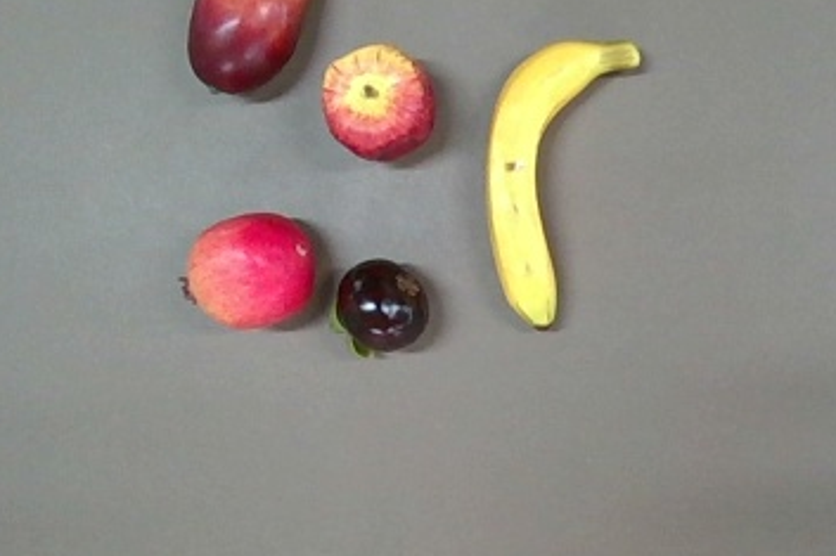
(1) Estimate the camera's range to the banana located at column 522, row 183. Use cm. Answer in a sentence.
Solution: Looking through the camera, the banana located at column 522, row 183 is about 58.5 centimetres away.
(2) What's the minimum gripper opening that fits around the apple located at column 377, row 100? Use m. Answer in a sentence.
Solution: The breadth of the apple located at column 377, row 100 is about 0.067 metres.
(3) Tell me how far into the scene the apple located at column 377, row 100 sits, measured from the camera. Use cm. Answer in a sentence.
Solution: The camera sees the apple located at column 377, row 100 at a depth of 55.6 centimetres.
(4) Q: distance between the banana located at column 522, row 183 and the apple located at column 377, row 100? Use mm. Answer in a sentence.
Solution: The vector from the banana located at column 522, row 183 to the apple located at column 377, row 100 has a length of 102 millimetres.
